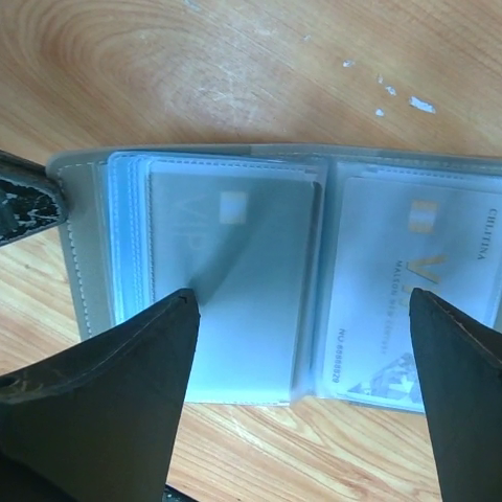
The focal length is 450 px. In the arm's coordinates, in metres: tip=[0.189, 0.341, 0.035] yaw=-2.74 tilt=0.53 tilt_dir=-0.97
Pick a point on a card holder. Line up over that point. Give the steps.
Card holder: pixel (302, 230)
Spot straight below the gripper: (285, 302)
Offset right in the picture ≈ 0.006 m
Offset up in the picture ≈ 0.025 m
Picture right, in the arm's axes = (cos(yaw), sin(yaw)) = (cos(-2.74), sin(-2.74)) = (-0.920, -0.391)
Picture up, in the arm's axes = (-sin(yaw), cos(yaw)) = (0.391, -0.920)
Move = offset right · picture right + offset up · picture up = 0.006 · (-0.920, -0.391) + 0.025 · (0.391, -0.920) = (0.004, -0.025) m
Goal = tip + move = (0.189, 0.341) + (0.004, -0.025) = (0.193, 0.316) m
Distance to move = √(0.004² + (-0.025)²) = 0.025 m
Lined up before the move (within 0.02 m)? 0.025 ≥ 0.02, so no
